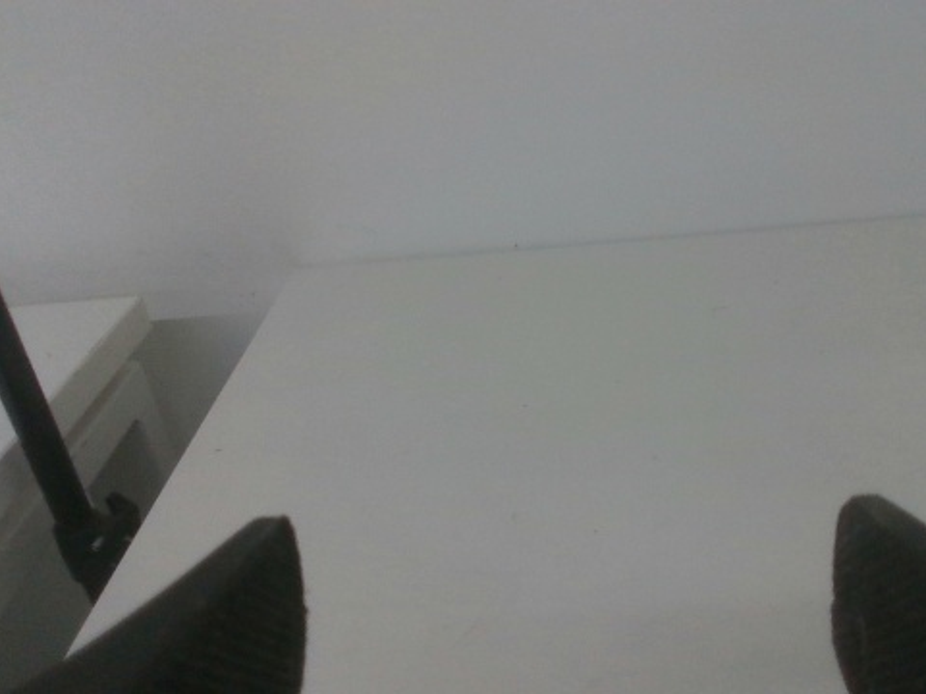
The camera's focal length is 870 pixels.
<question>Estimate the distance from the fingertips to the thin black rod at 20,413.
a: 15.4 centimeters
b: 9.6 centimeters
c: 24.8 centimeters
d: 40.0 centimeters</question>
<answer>d: 40.0 centimeters</answer>
